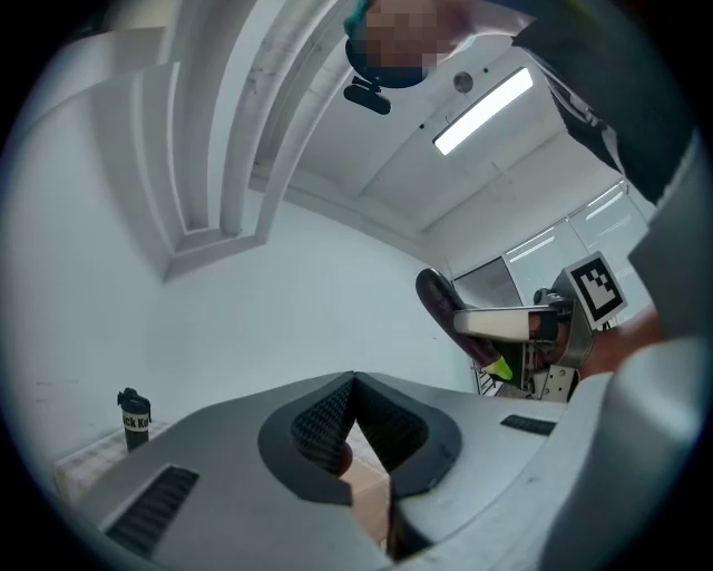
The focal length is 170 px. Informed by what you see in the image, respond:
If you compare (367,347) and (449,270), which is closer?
(367,347)

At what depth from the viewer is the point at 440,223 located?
2775 mm

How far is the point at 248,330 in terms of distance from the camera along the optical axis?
0.660m

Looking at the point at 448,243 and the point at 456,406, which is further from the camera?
the point at 448,243

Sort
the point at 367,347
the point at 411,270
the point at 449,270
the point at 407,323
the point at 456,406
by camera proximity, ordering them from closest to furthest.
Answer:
the point at 456,406 < the point at 367,347 < the point at 407,323 < the point at 411,270 < the point at 449,270

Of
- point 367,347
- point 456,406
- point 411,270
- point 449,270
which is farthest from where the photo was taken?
point 449,270

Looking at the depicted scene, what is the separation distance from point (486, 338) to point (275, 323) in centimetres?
81.3

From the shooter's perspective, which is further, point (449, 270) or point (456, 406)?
point (449, 270)

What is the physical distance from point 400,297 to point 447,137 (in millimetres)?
1548

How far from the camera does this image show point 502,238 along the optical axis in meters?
1.896

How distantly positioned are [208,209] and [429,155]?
2.390 m

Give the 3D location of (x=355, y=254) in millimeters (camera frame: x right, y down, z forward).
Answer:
(-10, -250, 1381)

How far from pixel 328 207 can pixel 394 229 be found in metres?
1.115

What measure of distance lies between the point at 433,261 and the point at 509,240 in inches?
48.37

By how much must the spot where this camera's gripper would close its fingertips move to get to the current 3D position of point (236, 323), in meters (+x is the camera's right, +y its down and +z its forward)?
(-0.535, 0.118, 0.528)

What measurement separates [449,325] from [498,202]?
116.79 inches

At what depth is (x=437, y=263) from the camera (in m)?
2.749

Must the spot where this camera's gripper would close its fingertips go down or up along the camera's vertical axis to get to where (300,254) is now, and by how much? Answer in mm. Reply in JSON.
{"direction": "up", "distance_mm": 248}

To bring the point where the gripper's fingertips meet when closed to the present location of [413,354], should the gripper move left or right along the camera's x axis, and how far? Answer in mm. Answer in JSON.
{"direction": "right", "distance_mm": 432}

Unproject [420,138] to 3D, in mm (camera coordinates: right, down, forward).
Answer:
(760, -1753, 1572)

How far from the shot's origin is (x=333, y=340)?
2.942 feet

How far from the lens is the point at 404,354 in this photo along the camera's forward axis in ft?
3.803

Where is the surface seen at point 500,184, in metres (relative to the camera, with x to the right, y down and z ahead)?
(2.185, -1.529, 1.868)

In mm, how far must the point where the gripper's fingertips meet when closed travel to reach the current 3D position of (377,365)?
985

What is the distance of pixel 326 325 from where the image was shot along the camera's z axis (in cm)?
91.5

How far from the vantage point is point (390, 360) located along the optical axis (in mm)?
1057

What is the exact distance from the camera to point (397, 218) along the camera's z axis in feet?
8.541
